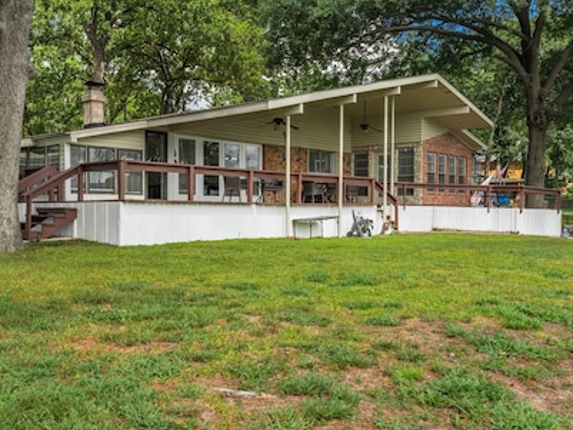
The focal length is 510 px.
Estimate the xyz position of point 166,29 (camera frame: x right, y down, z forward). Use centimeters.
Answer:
(-494, -760, 2065)

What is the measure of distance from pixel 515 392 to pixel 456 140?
19946mm

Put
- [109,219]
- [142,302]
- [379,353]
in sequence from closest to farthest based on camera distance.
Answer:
[379,353] < [142,302] < [109,219]

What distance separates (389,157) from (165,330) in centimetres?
1647

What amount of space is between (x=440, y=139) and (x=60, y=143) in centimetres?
1407

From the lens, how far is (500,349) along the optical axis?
11.9 ft

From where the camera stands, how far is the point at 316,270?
22.4ft

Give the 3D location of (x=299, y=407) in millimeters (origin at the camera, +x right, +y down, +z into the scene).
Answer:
(59, 964, 2557)

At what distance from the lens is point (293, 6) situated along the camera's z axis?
1825cm

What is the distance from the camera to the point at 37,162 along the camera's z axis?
556 inches

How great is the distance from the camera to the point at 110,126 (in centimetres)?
1291

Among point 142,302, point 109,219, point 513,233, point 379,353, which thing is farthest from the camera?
point 513,233

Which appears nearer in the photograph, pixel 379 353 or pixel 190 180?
pixel 379 353

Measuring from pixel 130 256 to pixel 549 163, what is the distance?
32.0 metres

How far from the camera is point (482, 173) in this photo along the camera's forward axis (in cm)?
3389

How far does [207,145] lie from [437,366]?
1346 centimetres

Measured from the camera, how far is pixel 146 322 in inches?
157

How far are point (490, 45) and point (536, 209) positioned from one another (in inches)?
279

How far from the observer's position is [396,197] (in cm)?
1685

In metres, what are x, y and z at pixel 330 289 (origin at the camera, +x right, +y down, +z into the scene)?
(0.46, 0.80, 5.56)

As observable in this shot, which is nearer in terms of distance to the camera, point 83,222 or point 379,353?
point 379,353

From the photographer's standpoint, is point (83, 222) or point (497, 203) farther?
point (497, 203)

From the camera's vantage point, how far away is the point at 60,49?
21.7 m
